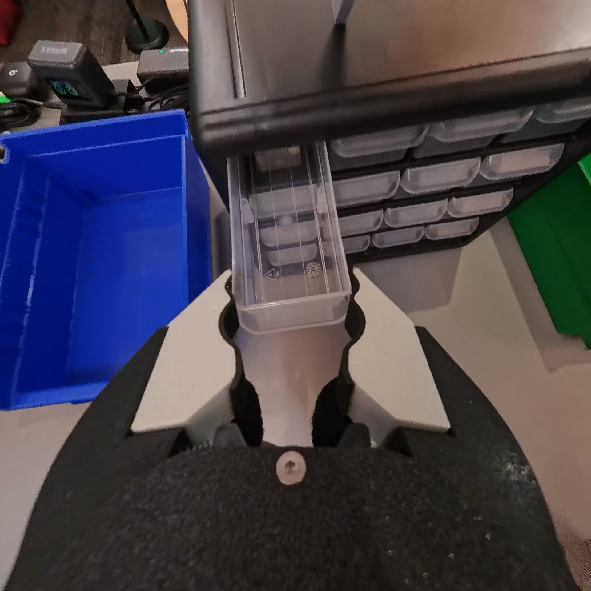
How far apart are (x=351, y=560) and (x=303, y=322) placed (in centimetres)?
9.0

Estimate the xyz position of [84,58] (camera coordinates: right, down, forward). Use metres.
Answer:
(-0.287, -0.323, 0.338)

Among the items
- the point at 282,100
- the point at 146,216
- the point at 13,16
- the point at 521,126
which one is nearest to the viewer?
the point at 282,100

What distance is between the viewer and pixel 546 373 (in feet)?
0.919

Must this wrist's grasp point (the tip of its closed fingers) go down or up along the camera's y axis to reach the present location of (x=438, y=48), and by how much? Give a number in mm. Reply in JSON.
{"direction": "up", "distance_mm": 110}

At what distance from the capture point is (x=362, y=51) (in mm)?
127

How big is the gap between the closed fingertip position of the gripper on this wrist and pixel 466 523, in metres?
0.126

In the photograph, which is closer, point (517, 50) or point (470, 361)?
point (517, 50)

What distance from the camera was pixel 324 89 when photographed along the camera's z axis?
0.122 metres

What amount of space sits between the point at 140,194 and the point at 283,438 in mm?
389

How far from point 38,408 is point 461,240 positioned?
0.550 m

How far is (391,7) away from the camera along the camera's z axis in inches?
5.31

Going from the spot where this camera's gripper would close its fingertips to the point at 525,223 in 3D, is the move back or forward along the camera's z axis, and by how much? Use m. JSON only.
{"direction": "forward", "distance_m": 0.153}

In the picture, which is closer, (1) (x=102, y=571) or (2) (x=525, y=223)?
(1) (x=102, y=571)

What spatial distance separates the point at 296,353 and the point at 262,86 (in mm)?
249

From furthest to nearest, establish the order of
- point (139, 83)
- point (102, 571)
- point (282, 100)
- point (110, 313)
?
point (139, 83), point (110, 313), point (282, 100), point (102, 571)

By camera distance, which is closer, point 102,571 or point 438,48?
point 102,571

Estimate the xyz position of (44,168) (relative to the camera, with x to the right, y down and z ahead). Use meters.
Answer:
(-0.315, -0.159, 0.312)

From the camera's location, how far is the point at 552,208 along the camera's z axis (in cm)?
26.8

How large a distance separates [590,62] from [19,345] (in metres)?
0.485

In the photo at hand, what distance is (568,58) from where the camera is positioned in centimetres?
12.0

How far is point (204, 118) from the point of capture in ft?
0.400

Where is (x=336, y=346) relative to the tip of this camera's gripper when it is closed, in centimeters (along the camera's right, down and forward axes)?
(5.0, 7.6, 14.7)

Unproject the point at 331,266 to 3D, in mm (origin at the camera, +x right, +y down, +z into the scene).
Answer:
(21, -17, 143)

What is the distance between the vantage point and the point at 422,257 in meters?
0.324

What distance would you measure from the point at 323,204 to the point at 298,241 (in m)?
0.026

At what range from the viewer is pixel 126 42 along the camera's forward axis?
140.0 cm
